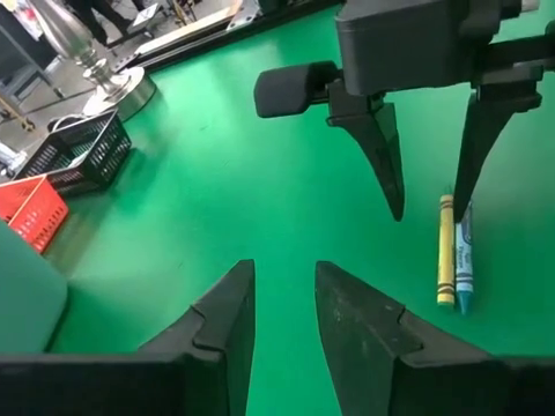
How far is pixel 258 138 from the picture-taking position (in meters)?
0.401

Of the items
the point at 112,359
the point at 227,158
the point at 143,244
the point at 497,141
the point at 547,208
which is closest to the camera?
the point at 112,359

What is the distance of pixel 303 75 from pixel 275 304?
0.491 feet

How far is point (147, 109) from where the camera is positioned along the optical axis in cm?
58.4

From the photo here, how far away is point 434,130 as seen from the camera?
0.303 metres

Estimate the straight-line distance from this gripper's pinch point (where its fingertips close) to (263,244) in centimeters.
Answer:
19.1

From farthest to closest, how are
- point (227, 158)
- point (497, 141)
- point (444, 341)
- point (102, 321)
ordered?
point (227, 158)
point (102, 321)
point (497, 141)
point (444, 341)

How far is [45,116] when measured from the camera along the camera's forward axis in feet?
12.173

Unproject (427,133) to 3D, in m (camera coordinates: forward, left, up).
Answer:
(0.305, -0.118, 0.059)

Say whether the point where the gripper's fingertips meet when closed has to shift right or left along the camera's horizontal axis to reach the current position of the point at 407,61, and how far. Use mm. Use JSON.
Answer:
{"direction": "right", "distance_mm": 47}

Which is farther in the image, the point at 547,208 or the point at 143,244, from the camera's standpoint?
the point at 143,244

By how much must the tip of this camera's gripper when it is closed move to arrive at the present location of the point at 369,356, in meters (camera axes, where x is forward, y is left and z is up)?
(-0.040, -0.014, -0.007)

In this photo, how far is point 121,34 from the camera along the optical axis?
405.6 centimetres

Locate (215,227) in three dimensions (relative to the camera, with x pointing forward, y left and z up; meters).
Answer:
(0.338, 0.057, -0.017)

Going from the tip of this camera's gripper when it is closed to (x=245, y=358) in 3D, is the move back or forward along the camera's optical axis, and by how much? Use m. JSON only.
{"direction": "back", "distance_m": 0.032}

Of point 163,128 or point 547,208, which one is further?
point 163,128

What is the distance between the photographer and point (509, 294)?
205mm

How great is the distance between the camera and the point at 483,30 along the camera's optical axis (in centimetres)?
13.3

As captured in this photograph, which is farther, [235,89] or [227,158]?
[235,89]

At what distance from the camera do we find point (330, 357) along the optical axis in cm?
9.1

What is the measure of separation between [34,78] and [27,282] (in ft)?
15.845

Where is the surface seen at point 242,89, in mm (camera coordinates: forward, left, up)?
(488, 47, 155)

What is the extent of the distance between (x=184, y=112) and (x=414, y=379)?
513mm

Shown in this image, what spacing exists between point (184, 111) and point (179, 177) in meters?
0.147

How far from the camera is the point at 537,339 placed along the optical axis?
0.187 m

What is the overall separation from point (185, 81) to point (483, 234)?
49.6cm

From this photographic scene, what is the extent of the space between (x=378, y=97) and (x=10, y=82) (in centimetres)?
479.4
